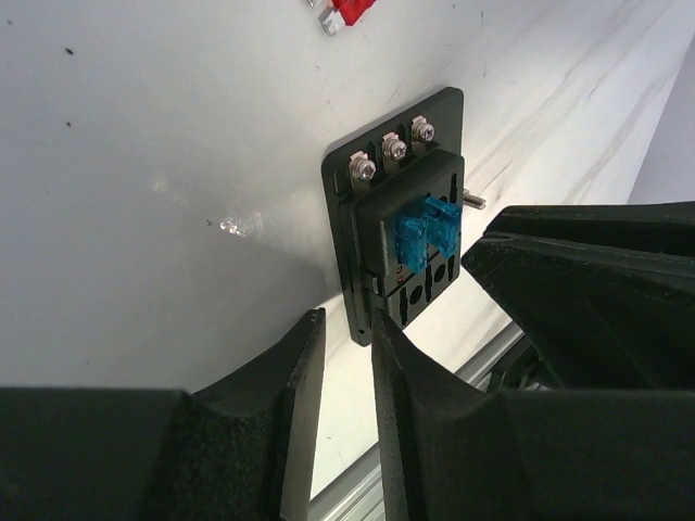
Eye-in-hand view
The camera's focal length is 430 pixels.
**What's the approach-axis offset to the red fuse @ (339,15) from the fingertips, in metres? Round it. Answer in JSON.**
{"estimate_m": 0.04}

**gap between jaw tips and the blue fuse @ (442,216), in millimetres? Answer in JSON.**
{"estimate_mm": 51}

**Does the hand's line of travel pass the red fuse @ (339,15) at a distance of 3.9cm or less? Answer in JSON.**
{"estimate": false}

